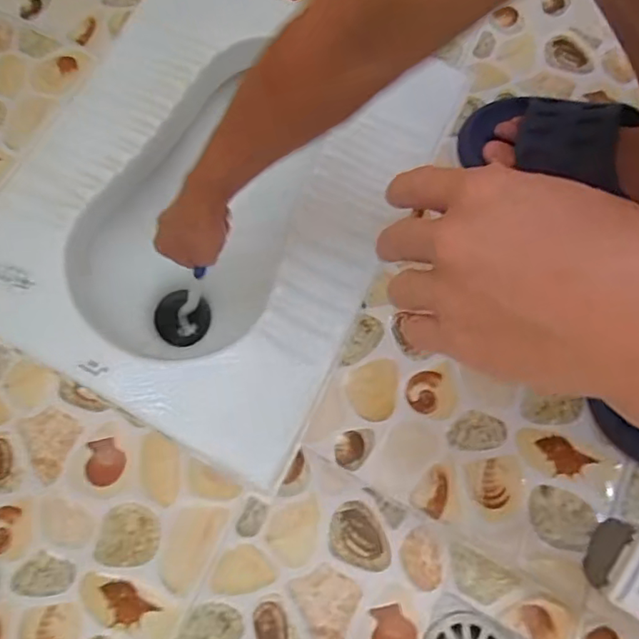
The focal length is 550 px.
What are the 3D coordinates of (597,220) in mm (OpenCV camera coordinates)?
(97, -37, 208)

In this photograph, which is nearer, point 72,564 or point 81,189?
point 72,564

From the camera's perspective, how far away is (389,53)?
33.7 cm

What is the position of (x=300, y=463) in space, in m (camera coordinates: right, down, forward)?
(-0.022, 0.134, 0.556)

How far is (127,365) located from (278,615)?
0.265 metres

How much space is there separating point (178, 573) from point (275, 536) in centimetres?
9.4

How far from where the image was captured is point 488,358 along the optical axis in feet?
0.762

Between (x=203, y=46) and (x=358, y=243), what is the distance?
32.0cm

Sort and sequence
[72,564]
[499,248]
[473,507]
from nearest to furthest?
[499,248] < [72,564] < [473,507]

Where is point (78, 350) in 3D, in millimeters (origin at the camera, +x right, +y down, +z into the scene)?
(-252, 32, 555)

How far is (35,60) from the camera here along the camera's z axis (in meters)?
0.615

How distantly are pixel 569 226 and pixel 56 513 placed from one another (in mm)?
510

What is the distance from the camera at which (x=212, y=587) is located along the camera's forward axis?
20.83 inches

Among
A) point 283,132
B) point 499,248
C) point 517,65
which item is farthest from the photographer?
point 517,65

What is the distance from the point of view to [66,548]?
1.698 ft

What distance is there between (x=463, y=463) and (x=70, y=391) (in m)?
0.390

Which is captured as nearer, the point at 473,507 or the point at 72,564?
the point at 72,564

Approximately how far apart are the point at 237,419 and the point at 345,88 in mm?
338

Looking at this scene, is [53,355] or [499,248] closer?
[499,248]

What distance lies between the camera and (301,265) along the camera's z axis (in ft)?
1.961

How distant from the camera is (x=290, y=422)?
0.568 m

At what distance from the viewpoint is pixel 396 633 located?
0.537 m

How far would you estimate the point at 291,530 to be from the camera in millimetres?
546
